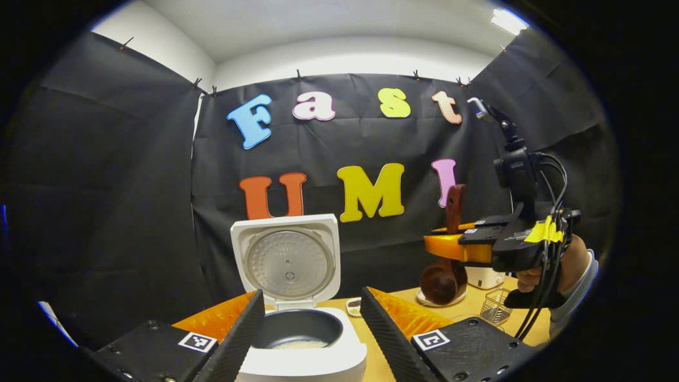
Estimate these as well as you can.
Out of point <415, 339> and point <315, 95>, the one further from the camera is point <315, 95>.
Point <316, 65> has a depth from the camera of 1109 millimeters.
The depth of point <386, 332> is 83 millimeters.
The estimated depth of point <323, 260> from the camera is 406 millimeters.
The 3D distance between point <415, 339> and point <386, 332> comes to 25 millimeters.
